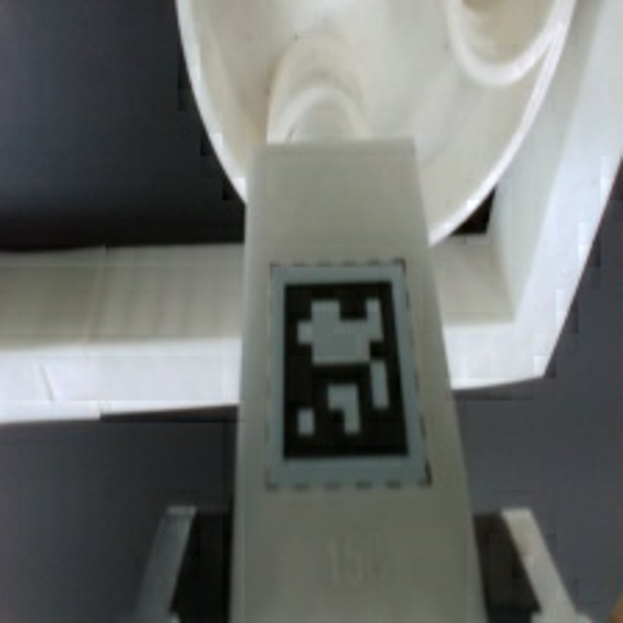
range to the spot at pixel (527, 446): 9.6in
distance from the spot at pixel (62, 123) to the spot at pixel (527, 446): 9.3in
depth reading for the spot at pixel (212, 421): 8.4in
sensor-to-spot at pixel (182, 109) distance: 5.9in
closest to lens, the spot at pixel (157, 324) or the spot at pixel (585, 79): The spot at pixel (585, 79)
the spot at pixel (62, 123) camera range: 5.8in
